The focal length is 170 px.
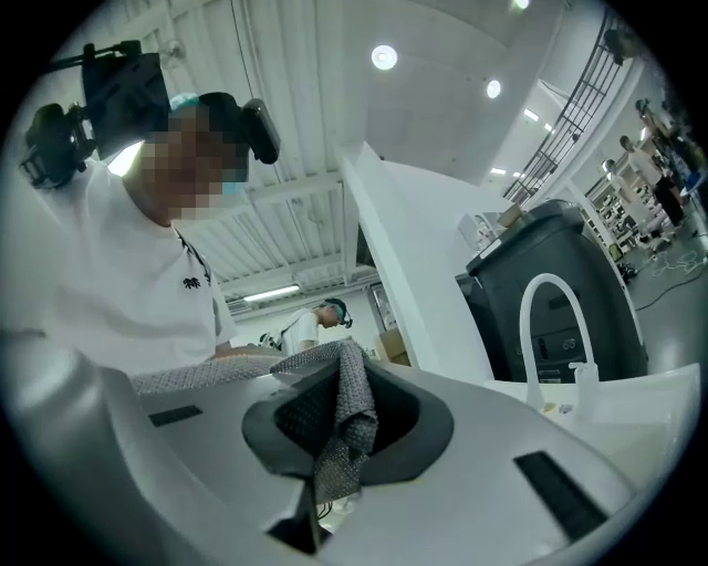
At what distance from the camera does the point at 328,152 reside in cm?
145.9

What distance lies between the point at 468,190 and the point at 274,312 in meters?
4.683

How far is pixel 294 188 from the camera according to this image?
158.0 centimetres

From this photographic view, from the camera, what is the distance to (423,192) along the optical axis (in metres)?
2.294

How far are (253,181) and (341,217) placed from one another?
1.124 m

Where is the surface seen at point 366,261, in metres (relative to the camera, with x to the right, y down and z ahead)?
(0.268, -0.358, 3.289)

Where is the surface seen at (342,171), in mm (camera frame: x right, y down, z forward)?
(-96, -954, 1329)

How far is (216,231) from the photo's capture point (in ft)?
6.006

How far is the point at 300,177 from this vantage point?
5.356ft

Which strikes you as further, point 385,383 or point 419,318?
point 419,318

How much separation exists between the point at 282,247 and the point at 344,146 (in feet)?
6.102

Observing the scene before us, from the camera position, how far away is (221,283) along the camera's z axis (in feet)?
9.500

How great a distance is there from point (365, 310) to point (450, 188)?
9.543ft

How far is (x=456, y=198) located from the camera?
2296 mm

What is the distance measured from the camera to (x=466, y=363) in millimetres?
560

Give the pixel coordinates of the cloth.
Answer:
(344, 426)

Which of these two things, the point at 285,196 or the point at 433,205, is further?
the point at 433,205

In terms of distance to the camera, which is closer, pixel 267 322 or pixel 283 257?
pixel 283 257
